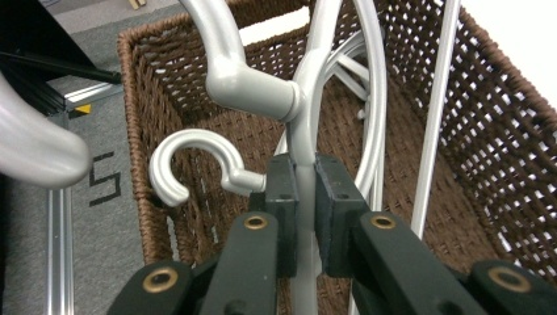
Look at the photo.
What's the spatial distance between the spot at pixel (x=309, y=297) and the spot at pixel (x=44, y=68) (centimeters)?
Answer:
Straight line: 127.2 cm.
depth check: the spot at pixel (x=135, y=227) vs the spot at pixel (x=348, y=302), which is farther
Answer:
The spot at pixel (x=135, y=227) lies farther out.
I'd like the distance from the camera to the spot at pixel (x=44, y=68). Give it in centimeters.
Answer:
98.7 cm, roughly.
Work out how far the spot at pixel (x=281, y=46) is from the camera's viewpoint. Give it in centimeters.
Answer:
About 29.0 cm.
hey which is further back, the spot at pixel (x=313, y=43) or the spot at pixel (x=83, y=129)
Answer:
The spot at pixel (x=83, y=129), I'd say.
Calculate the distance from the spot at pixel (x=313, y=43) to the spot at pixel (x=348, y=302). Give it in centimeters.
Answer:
About 21.8 cm apart.
